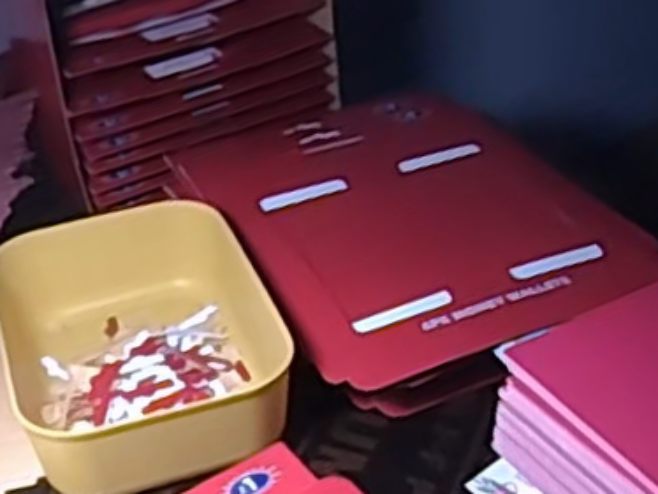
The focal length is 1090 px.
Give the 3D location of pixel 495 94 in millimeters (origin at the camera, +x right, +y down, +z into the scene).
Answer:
(219, -202, 1463)

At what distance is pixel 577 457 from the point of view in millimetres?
433

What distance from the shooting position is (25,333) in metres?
0.632

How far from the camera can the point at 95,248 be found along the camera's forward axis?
0.668 metres

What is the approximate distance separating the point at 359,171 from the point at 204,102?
0.131 metres

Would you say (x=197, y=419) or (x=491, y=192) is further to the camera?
(x=491, y=192)

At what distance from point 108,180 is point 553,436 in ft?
1.372

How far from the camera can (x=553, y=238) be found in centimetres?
64.8

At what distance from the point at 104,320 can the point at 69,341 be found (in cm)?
2.5

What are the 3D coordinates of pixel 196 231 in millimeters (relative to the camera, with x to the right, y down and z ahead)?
(-82, -10, 673)

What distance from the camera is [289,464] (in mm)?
484

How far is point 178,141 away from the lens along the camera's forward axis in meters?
0.776

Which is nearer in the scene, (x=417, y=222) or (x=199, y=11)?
(x=417, y=222)

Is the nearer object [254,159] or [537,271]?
[537,271]

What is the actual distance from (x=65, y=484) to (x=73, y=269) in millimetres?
172

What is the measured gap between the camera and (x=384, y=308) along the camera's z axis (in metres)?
0.600

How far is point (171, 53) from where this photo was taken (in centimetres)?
76.2

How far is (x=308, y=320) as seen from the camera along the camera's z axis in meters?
0.592

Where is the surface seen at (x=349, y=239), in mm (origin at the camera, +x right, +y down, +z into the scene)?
(12, -4, 665)

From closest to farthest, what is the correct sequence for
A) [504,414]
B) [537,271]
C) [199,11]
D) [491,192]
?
[504,414] → [537,271] → [491,192] → [199,11]

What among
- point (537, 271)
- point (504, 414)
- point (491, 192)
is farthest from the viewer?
point (491, 192)

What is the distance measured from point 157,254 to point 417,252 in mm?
160

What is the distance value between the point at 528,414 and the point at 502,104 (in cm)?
106.4
